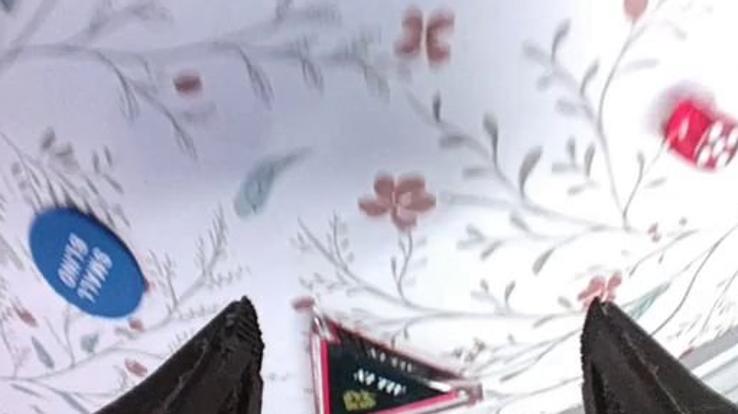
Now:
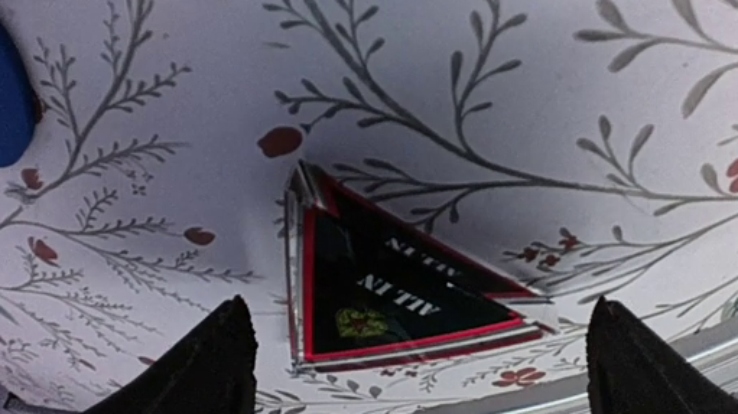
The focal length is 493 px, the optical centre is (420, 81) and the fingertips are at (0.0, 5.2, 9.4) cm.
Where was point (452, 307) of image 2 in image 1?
[414, 388]
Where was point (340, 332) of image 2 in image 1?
[346, 406]
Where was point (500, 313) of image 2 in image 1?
[442, 389]
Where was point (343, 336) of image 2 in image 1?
[348, 409]
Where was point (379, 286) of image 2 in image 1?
[367, 376]
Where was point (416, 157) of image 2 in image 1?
[379, 306]
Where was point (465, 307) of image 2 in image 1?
[423, 388]
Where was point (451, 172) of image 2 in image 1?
[400, 312]
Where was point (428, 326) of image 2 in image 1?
[401, 401]
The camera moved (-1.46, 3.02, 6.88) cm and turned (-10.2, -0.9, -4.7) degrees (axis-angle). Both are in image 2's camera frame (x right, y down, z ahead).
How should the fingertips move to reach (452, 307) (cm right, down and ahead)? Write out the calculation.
Same point in image 1: (414, 388)
Lens distortion: too large to triangulate
Estimated depth ≈ 9.5 cm
Right of the camera ≈ 0.7 cm
Down from the camera ≈ 4.7 cm
From the fingertips = (right, down, depth) − fingertips = (0.7, 4.7, 9.5) − (0.0, 5.2, 9.4) = (0.7, -0.5, 0.1) cm
Is that point where the fingertips would close? yes
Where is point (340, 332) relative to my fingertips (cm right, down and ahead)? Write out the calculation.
Same point in image 1: (346, 406)
Lens distortion: too large to triangulate
Estimated depth ≈ 9.9 cm
Right of the camera ≈ -1.8 cm
Down from the camera ≈ 5.6 cm
From the fingertips = (right, down, depth) − fingertips = (-1.8, 5.6, 9.9) − (0.0, 5.2, 9.4) = (-1.8, 0.4, 0.5) cm
Is that point where the fingertips would close? yes
